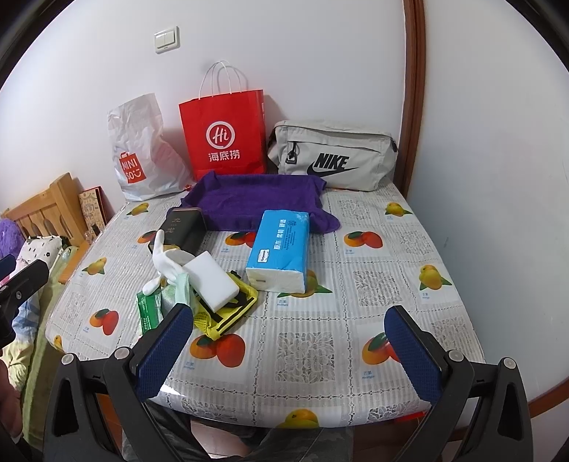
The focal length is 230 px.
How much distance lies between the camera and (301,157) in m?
0.59

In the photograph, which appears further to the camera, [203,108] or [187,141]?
[187,141]

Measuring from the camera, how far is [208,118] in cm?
55.2

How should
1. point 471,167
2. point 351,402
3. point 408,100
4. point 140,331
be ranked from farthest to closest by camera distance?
point 408,100
point 471,167
point 140,331
point 351,402

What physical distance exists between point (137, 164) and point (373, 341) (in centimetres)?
69.8

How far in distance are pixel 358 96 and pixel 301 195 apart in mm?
410

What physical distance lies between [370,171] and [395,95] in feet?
1.09

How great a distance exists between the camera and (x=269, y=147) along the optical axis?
25.77 inches

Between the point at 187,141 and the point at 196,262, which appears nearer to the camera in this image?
the point at 196,262

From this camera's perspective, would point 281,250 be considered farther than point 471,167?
No

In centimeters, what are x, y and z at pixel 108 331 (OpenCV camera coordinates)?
(-31.8, 17.4, 28.2)

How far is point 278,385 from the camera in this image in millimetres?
237

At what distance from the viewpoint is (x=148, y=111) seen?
18.50 inches

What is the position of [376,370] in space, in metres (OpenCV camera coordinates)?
(0.123, 0.186, 0.241)

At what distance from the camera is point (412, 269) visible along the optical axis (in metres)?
0.38

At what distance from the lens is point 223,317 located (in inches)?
11.92

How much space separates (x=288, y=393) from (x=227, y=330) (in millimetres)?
128

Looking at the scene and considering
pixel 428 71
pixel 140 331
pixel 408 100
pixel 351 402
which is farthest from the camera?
pixel 408 100

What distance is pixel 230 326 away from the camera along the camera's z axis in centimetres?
30.4

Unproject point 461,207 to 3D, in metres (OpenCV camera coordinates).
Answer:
(0.474, -0.069, 0.466)

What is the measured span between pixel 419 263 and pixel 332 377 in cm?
28.3

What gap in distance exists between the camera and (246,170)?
0.66 metres

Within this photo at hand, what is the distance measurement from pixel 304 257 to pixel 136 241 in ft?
1.38
